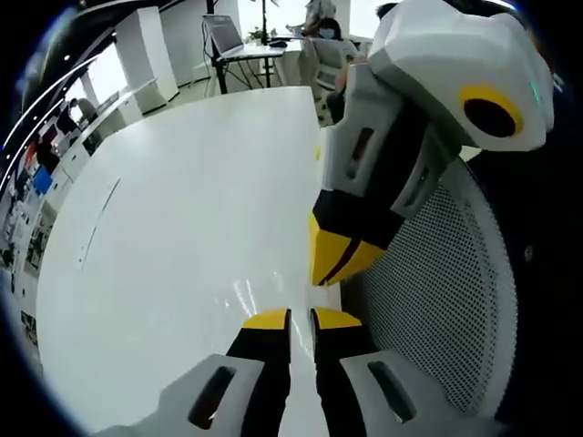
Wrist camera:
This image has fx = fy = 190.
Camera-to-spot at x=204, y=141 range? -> 16.6 in
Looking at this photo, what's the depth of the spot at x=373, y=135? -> 3.3 in
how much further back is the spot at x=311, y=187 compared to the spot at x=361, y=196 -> 8.6 in
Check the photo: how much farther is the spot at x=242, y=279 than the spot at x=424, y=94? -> 7.2 in
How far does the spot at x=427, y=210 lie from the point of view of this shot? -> 7.5 in
